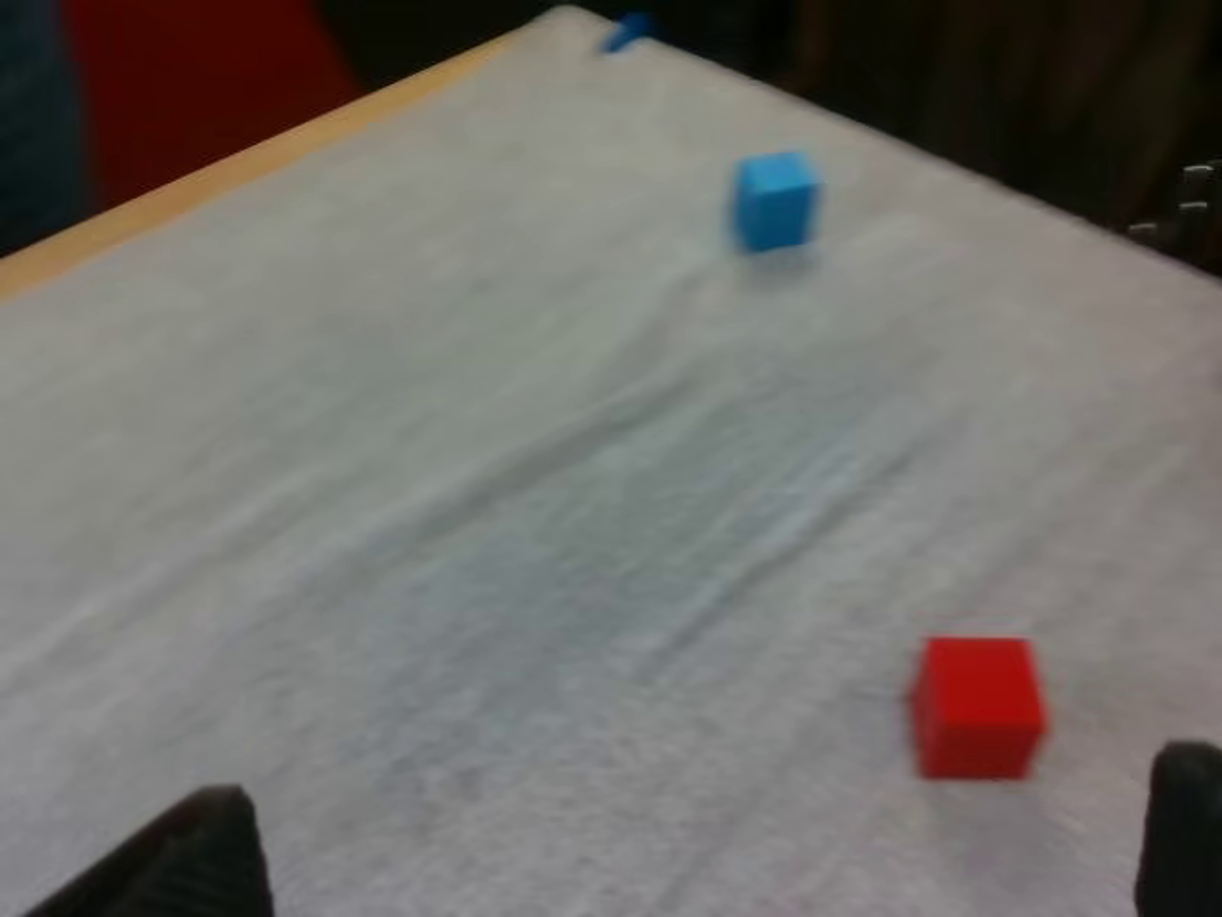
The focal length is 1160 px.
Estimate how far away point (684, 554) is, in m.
0.496
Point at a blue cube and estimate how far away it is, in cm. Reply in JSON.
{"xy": [778, 201], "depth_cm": 64.8}
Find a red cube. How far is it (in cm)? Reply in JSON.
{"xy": [974, 705], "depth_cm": 41.0}
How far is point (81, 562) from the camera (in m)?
0.476
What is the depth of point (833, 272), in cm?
66.3
